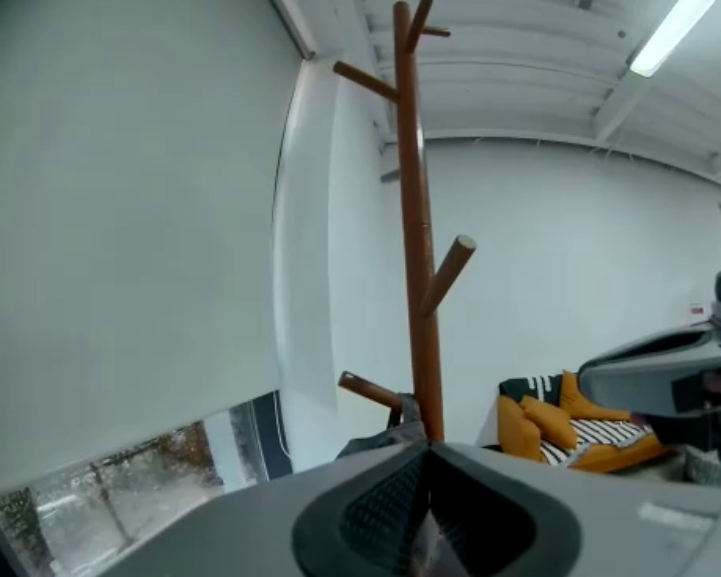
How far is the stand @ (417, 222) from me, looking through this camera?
252 mm
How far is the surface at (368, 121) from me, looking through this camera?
1673 mm
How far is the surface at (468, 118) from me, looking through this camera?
1776 mm
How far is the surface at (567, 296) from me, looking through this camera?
1450 mm
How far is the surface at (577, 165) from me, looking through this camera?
1560 mm
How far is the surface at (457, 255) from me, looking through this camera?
169 mm
